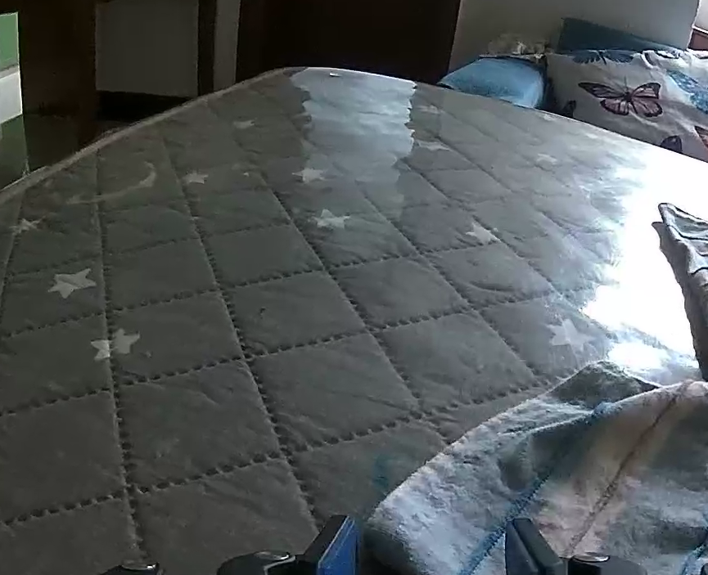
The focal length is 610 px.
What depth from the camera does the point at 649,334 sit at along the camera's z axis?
0.921 feet

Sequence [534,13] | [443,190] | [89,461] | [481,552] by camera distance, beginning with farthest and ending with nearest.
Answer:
[534,13] → [443,190] → [89,461] → [481,552]

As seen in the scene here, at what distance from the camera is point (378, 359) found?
0.246 m

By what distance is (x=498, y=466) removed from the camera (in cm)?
19.1

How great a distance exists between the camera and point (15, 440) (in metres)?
0.195

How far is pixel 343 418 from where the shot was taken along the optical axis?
0.709 feet

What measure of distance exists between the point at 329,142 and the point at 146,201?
163 mm

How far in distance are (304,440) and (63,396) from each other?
0.099 m

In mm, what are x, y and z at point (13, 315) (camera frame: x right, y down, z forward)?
(-163, 7, 258)

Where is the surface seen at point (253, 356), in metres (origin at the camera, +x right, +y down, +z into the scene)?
(-0.041, 0.027, 0.244)

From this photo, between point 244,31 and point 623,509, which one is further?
point 244,31

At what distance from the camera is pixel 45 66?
2652 millimetres

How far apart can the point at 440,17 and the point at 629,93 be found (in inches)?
33.25

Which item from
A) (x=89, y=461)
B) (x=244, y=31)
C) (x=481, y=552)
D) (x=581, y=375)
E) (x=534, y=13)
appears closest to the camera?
(x=481, y=552)

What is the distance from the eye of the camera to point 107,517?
171 millimetres

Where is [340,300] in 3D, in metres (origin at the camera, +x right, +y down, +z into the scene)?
(-0.006, 0.006, 0.281)

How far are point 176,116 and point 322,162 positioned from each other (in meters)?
0.173

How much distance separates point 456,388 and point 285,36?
8.151 ft

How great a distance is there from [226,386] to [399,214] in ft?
0.586

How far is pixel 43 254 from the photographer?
30.6 centimetres

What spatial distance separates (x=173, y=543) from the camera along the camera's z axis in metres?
0.166

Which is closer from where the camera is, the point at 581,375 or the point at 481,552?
the point at 481,552
